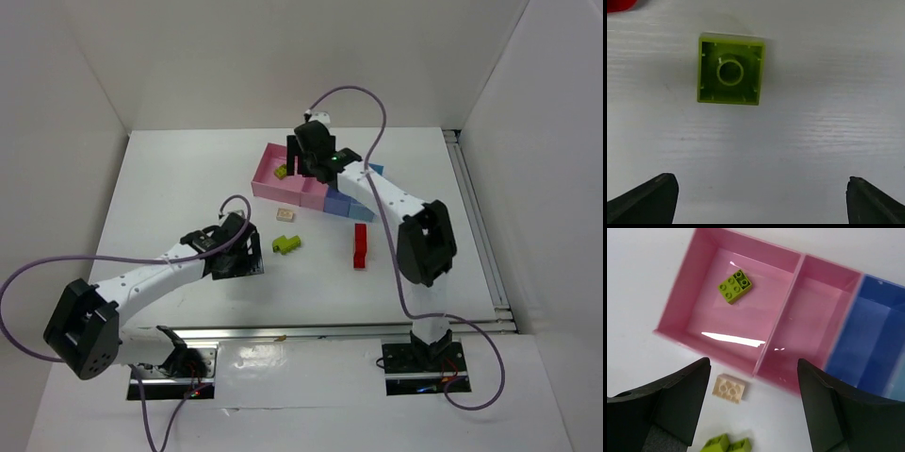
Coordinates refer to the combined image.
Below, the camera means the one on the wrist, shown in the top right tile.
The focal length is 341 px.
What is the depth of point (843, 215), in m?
0.248
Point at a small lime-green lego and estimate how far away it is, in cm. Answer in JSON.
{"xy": [730, 69], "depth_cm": 17.1}
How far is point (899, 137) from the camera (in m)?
0.228
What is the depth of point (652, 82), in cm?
18.4
